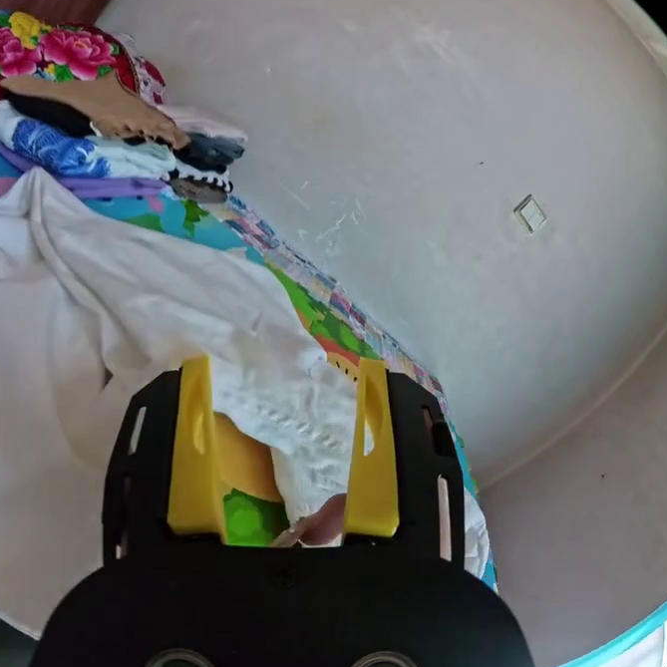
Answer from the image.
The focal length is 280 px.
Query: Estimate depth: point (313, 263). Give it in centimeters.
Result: 126.2 centimeters
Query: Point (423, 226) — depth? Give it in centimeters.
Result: 115.4 centimeters
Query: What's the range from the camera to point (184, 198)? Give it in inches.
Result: 29.8 inches
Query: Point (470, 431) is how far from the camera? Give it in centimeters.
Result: 159.1 centimeters
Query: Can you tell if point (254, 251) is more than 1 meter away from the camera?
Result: No
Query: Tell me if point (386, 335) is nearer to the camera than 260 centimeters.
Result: Yes
